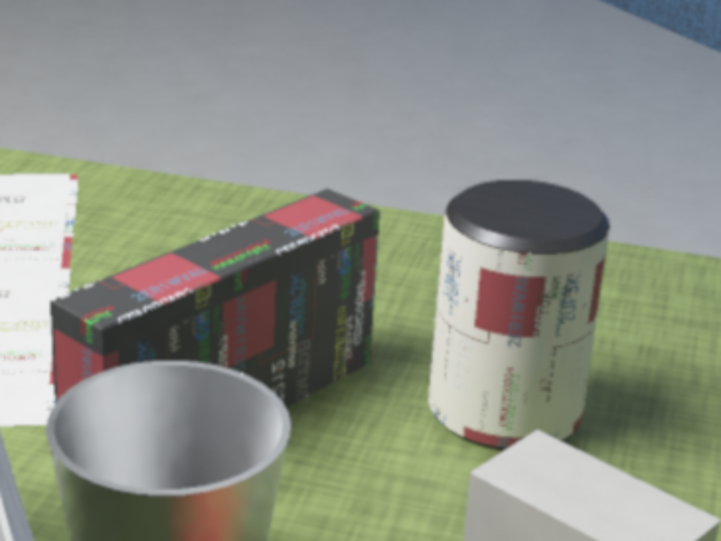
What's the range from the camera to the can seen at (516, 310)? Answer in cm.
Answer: 66.0
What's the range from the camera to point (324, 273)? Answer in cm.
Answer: 70.6
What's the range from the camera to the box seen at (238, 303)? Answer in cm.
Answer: 66.4
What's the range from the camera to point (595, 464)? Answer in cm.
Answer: 58.3
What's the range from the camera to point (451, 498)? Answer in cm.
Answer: 66.2
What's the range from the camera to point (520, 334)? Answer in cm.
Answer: 66.5
